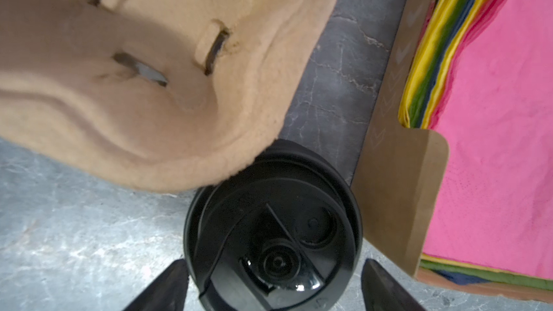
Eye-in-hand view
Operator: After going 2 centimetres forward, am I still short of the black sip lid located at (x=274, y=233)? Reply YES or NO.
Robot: NO
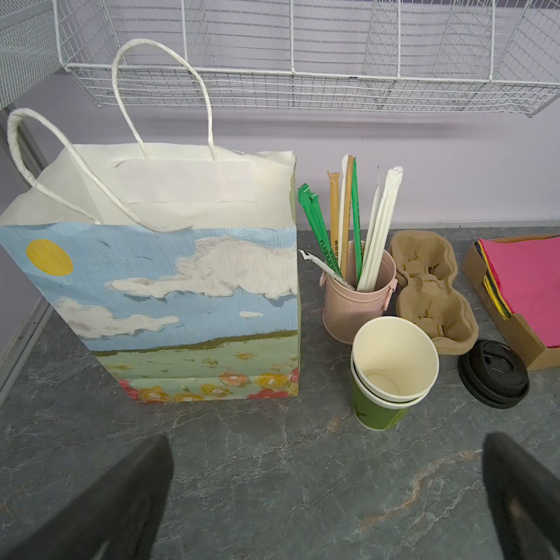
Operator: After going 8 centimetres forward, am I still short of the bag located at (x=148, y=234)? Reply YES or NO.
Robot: YES
